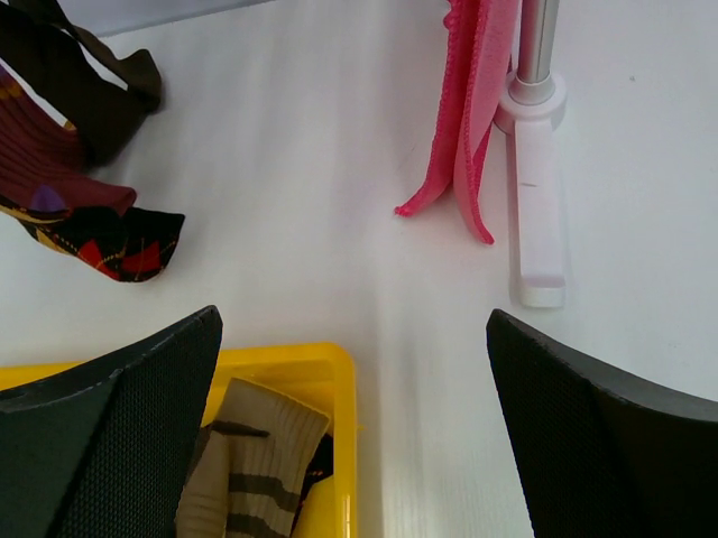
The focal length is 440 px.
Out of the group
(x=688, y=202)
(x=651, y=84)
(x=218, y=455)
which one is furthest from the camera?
(x=651, y=84)

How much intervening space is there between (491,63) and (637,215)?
194 mm

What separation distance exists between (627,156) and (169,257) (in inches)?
15.65

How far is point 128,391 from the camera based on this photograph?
0.091 metres

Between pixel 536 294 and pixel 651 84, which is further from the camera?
pixel 651 84

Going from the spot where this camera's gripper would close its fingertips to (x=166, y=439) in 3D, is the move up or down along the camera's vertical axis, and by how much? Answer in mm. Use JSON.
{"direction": "down", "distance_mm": 25}

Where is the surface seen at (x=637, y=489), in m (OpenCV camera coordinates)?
(0.045, 0.036, 0.070)

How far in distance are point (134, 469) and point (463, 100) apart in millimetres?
211

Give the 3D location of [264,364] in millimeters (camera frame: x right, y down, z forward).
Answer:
(-62, 62, 283)

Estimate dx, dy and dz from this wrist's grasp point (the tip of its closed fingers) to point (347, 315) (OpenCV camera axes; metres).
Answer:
(-0.008, 0.019, 0.196)

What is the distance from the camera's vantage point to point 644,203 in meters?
0.327

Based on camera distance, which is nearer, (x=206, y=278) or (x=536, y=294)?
(x=536, y=294)

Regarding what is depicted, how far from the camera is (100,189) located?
1.329 ft

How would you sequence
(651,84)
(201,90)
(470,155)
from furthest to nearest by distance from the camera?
1. (201,90)
2. (651,84)
3. (470,155)

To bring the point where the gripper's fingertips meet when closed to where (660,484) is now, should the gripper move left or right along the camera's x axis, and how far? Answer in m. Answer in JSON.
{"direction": "right", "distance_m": 0.048}

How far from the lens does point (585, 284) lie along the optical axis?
314 mm

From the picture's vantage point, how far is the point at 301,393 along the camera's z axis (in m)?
0.319

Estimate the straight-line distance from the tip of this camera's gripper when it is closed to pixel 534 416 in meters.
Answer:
0.064

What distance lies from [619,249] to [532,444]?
0.259 metres

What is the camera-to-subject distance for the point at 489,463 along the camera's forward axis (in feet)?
0.931

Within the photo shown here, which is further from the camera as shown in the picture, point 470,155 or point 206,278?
point 206,278

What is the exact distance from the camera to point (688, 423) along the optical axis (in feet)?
0.196

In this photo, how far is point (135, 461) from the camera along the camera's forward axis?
9.4cm

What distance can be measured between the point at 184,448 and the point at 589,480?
0.328 feet

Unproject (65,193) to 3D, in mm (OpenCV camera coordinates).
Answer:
(-250, -64, 369)

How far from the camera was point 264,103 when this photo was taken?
1.499 ft

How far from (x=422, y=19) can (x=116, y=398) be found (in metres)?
0.480
